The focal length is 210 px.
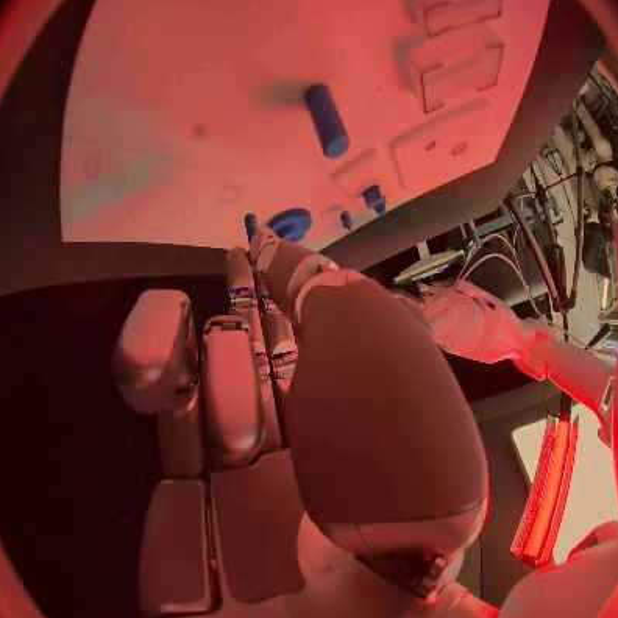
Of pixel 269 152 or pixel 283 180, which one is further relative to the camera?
pixel 283 180

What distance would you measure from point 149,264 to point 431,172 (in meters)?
0.37

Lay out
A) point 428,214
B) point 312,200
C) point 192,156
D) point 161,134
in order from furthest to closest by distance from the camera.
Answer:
point 428,214
point 312,200
point 192,156
point 161,134

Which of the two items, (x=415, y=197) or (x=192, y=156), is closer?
(x=192, y=156)

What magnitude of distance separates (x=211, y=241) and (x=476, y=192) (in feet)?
1.66

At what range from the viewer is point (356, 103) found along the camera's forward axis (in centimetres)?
12.5

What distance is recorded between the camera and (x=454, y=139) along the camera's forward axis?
0.17 meters

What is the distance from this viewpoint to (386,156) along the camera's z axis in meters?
0.19

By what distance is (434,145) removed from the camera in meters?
0.18

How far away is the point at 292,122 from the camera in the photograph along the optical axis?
124 millimetres

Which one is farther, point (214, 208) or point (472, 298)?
point (472, 298)

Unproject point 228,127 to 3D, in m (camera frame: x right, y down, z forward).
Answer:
(-0.051, -0.091, 0.109)

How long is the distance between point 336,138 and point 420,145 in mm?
142

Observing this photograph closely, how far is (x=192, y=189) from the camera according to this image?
14.6cm

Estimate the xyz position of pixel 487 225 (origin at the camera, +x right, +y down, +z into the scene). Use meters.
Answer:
(1.131, -0.445, 1.017)

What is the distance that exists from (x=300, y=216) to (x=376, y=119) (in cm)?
12.6

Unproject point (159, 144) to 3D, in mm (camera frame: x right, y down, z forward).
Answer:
(-90, -80, 95)

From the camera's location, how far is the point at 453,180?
27.3cm

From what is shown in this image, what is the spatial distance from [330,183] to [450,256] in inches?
65.20

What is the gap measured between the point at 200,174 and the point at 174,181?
0.068 feet

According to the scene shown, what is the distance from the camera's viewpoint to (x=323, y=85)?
3.94 inches

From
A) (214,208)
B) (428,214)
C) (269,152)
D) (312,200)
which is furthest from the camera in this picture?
(428,214)

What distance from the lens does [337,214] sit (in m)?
0.29
